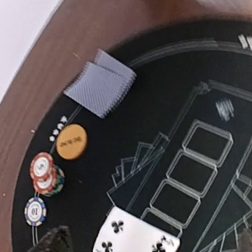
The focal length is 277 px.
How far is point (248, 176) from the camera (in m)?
0.25
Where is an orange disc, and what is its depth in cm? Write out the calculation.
Position in the image: (70, 142)
Endpoints: (64, 158), (80, 125)
Apparent size = √((80 - 64)² + (158 - 125)²) = 37 px
Actual size ≈ 4.9 cm
Distance = focal length · actual size / apparent size = 277 · 4.9 / 37 = 36.7 cm
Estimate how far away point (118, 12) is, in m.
0.45
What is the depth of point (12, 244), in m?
0.32
